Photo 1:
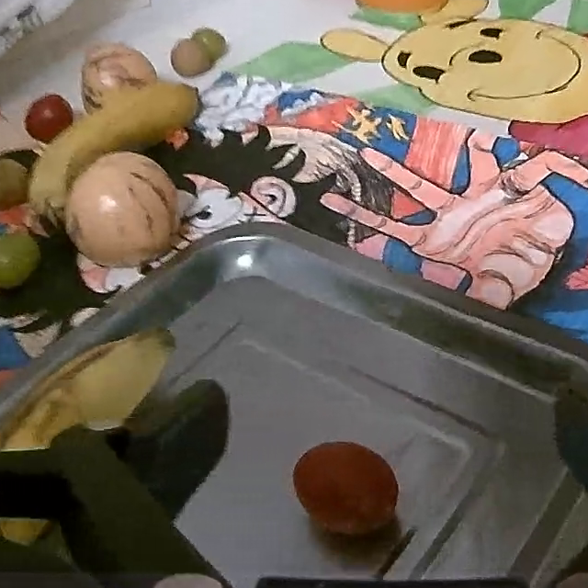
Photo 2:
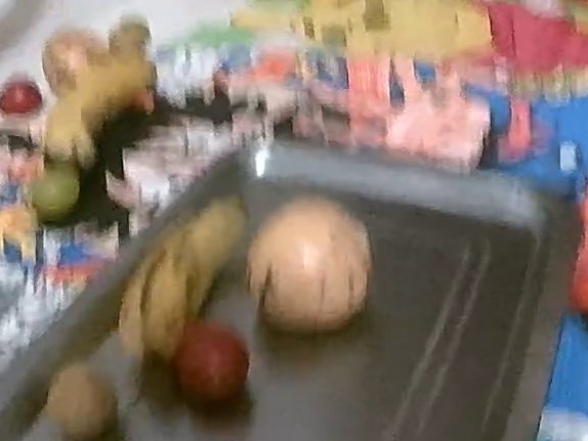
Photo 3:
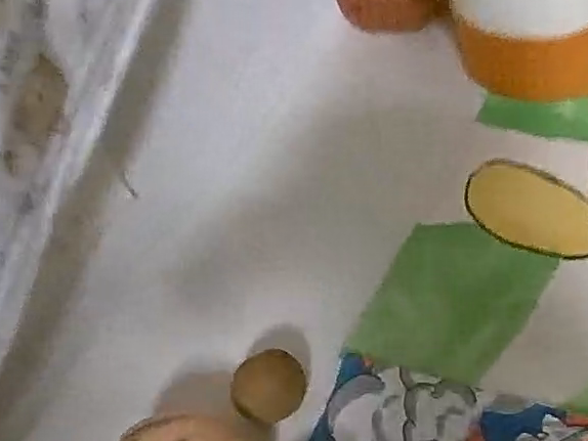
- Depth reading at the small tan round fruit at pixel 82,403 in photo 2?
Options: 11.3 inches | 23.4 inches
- 11.3 inches
